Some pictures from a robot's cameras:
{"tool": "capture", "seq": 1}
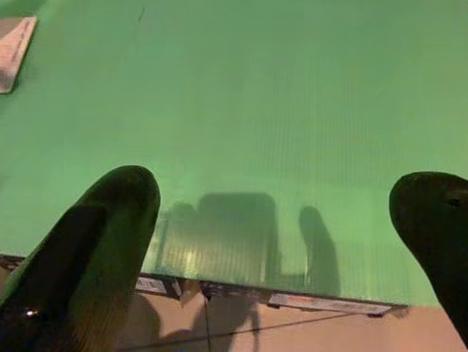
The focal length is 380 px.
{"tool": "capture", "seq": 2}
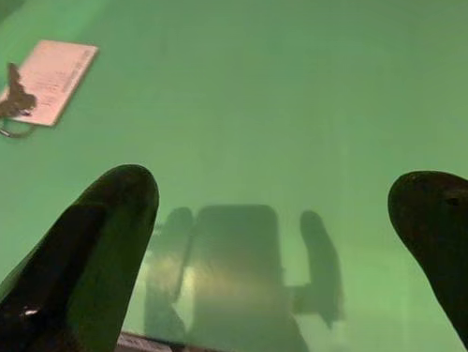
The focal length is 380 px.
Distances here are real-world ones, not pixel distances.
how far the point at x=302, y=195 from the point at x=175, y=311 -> 102 millimetres
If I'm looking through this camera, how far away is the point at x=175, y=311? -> 208 millimetres
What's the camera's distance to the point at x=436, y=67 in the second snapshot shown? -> 301 millimetres
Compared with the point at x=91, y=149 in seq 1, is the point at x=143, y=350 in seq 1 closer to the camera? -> No
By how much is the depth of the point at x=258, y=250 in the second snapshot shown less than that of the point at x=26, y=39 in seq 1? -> 86 millimetres
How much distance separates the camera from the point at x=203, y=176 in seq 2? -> 248 millimetres
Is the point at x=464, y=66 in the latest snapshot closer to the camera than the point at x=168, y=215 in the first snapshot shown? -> No
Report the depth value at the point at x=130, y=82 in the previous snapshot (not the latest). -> 291 millimetres
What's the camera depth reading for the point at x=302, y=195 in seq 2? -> 241 millimetres
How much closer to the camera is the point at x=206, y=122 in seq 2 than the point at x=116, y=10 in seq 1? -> 58 millimetres
